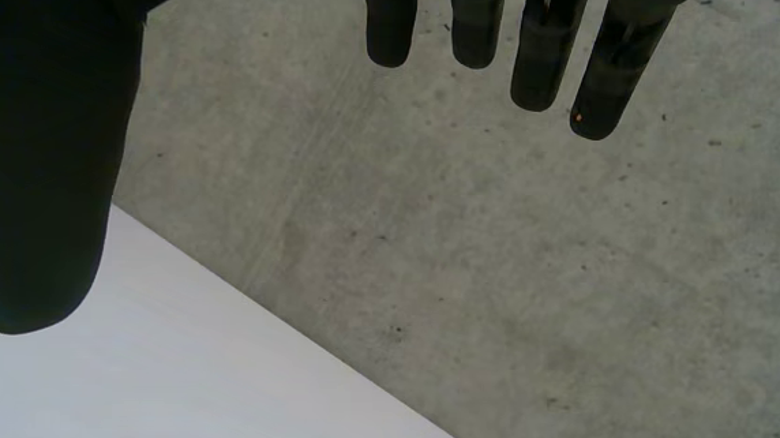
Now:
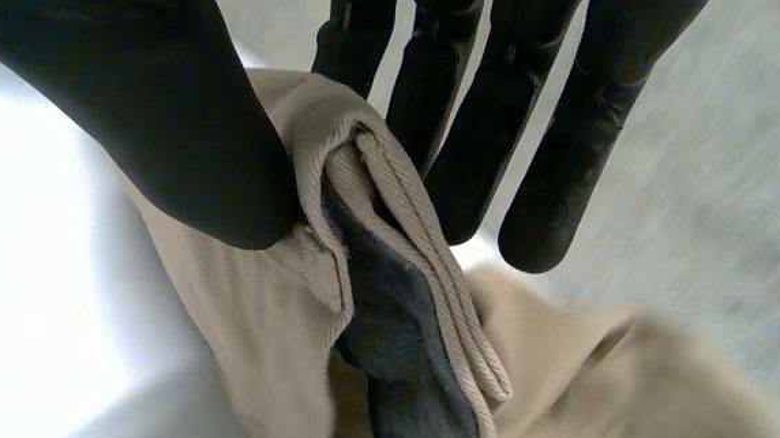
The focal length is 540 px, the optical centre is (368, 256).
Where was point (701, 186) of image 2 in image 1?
[505, 301]
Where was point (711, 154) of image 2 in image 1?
[508, 275]
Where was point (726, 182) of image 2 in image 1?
[523, 297]
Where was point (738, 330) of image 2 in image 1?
[556, 423]
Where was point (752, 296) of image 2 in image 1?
[560, 392]
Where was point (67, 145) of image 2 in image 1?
out of view
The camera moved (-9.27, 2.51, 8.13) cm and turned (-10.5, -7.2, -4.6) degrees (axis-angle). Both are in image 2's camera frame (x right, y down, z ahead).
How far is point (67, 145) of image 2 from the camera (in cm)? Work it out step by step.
Match in image 1: out of view, so can't triangulate
Depth ≈ 31.4 cm
